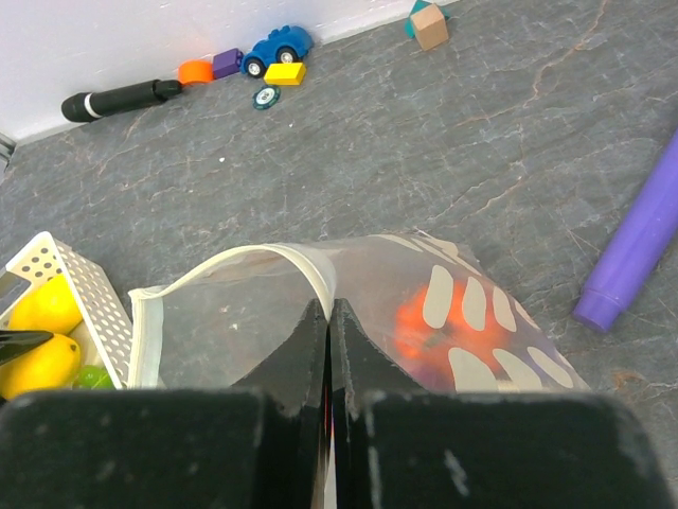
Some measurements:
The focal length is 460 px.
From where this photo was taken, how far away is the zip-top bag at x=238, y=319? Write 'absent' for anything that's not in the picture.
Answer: approximately 0.201 metres
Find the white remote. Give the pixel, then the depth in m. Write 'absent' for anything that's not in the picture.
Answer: absent
